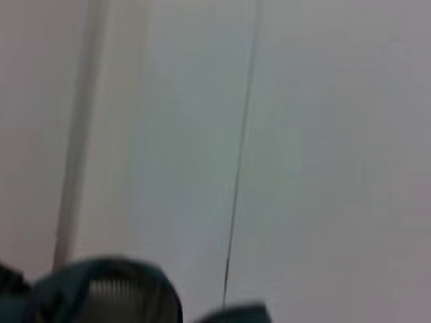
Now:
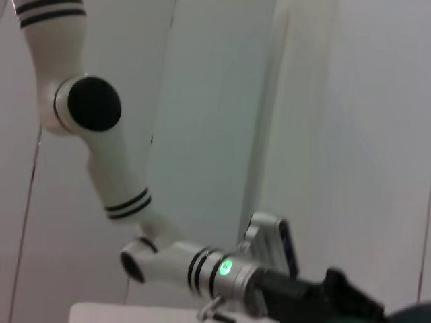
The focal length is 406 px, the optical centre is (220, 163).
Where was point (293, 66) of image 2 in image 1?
[111, 27]
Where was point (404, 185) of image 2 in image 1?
[214, 170]
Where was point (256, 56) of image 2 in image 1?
[71, 12]
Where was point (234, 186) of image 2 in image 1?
[48, 171]
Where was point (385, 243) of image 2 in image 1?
[196, 238]
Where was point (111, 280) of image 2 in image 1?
out of view
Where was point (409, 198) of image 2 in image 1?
[219, 185]
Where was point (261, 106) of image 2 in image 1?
[80, 74]
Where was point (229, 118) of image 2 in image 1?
[39, 87]
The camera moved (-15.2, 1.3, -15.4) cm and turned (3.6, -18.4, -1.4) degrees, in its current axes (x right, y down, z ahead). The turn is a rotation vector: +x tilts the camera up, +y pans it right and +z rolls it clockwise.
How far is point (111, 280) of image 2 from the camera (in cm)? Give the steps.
Match in image 1: out of view, so can't triangulate
Depth ≈ 145.2 cm
